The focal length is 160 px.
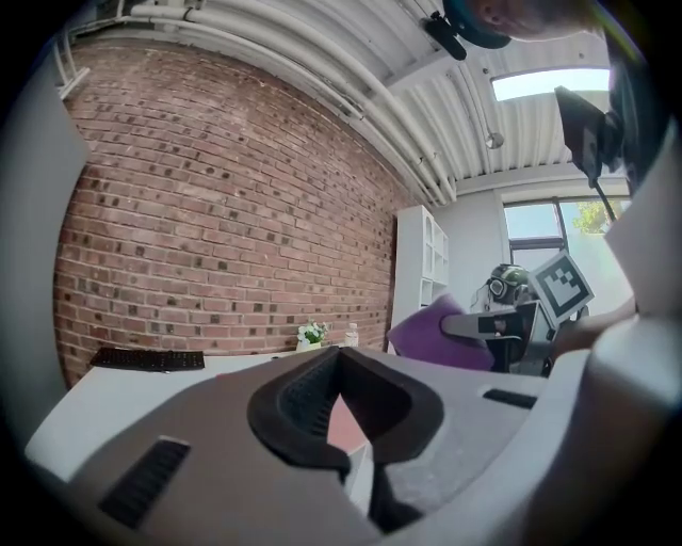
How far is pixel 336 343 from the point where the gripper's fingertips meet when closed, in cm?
103.4

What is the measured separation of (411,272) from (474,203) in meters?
1.916

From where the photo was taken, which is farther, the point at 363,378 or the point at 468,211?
the point at 468,211

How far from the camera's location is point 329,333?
1006 millimetres

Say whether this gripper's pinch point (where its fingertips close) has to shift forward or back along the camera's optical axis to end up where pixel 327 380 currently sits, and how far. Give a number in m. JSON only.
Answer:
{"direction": "back", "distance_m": 0.019}

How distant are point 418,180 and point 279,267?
2.006 metres

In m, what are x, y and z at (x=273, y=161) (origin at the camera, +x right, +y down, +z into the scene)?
(-0.362, -0.599, 0.748)

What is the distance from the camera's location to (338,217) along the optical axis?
106.5cm

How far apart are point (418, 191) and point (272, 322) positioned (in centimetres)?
247.8

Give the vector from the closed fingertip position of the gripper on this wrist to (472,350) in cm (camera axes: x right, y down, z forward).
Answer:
(17.0, 5.3, 5.6)

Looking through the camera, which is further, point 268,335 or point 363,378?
point 268,335

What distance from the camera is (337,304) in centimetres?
105.1

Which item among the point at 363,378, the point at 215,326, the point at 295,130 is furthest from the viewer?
the point at 295,130

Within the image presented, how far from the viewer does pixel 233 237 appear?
0.642 meters

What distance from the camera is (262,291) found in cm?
73.4

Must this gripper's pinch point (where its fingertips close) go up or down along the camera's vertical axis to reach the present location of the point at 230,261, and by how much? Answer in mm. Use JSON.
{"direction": "up", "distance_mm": 93}

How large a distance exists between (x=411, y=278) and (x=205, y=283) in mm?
1411

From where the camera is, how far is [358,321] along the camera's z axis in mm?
1193

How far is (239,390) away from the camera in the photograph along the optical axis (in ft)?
0.174

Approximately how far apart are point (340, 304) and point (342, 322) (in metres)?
0.132

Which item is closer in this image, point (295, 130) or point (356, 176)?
point (295, 130)

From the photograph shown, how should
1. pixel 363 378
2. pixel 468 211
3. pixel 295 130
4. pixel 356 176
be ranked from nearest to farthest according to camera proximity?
1. pixel 363 378
2. pixel 295 130
3. pixel 356 176
4. pixel 468 211

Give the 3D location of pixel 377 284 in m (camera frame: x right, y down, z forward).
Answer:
(0.332, 0.116, 1.366)

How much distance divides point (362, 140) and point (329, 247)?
1167mm

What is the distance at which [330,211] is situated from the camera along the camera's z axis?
3.353 ft

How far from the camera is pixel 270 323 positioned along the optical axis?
75.2cm

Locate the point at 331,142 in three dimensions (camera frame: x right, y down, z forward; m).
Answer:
(-0.056, -0.972, 1.028)
